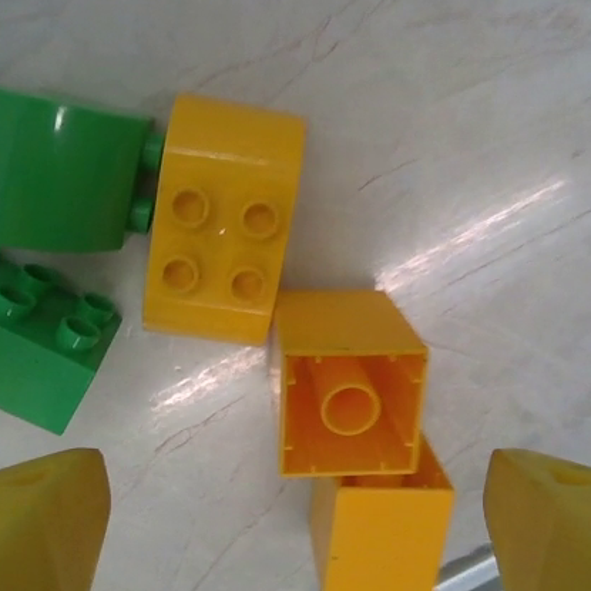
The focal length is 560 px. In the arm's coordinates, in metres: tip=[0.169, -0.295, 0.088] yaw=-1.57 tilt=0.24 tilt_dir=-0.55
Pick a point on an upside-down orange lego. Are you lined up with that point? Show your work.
Upside-down orange lego: at (351, 402)
Spot straight below the gripper: (268, 351)
Offset right in the picture ≈ 0.018 m
Offset up in the picture ≈ -0.006 m
Picture right, in the arm's axes = (cos(yaw), sin(yaw)) = (cos(-1.57), sin(-1.57)) = (0.001, -1.000)
Picture up, in the arm's axes = (-sin(yaw), cos(yaw)) = (1.000, 0.001)
Move = offset right × picture right + offset up × picture up = 0.018 × (0.001, -1.000) + (-0.006) × (1.000, 0.001) = (-0.006, -0.018) m
Goal = tip + move = (0.169, -0.295) + (-0.006, -0.018) = (0.163, -0.313) m
Distance to move = √((-0.006)² + (-0.018)²) = 0.019 m
Lined up (within 0.02 m)? 0.019 < 0.02, so yes
